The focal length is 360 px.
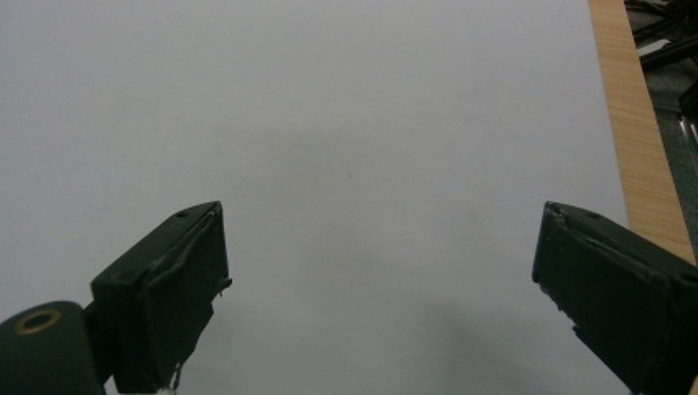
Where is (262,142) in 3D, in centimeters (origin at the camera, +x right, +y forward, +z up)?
(-4.0, 16.7, 2.6)

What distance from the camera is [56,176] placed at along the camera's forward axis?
15.5 centimetres

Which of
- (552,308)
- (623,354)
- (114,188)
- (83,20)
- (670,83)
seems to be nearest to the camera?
(623,354)

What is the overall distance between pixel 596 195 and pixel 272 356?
0.150 meters

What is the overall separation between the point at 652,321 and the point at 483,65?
0.547 feet

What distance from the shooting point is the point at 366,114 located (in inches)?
6.97

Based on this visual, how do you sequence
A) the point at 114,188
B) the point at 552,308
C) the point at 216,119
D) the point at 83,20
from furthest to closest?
the point at 83,20 → the point at 216,119 → the point at 114,188 → the point at 552,308

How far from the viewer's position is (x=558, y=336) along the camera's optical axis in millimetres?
125

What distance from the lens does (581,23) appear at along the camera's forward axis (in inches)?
8.68

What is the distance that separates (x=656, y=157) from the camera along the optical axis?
0.607ft

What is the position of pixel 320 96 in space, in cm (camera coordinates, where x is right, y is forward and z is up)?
(-1.4, 18.3, 5.2)

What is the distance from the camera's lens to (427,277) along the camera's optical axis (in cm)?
13.5

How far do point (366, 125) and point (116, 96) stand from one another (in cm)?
12.9

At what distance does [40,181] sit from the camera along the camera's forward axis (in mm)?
154

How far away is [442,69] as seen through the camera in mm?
195

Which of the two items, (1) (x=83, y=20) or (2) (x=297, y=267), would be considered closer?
(2) (x=297, y=267)

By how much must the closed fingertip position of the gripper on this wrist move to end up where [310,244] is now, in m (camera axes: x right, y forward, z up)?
(-0.024, 0.029, -0.012)

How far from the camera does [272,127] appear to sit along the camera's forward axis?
17.2cm

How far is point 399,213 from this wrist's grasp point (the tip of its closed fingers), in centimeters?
3.9

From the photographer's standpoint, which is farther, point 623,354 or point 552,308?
point 552,308

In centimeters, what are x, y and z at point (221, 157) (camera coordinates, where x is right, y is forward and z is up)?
(-5.7, 16.2, 1.8)

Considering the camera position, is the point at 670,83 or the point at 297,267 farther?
the point at 670,83

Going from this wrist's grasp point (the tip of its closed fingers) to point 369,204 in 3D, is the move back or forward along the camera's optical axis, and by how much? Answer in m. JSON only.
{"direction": "forward", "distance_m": 0.038}

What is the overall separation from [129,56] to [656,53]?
1337mm

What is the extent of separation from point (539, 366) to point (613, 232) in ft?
0.217

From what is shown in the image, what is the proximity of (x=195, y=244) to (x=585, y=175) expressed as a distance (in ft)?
0.542

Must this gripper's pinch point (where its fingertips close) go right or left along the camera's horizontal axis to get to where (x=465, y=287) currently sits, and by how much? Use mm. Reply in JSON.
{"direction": "right", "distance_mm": 35}
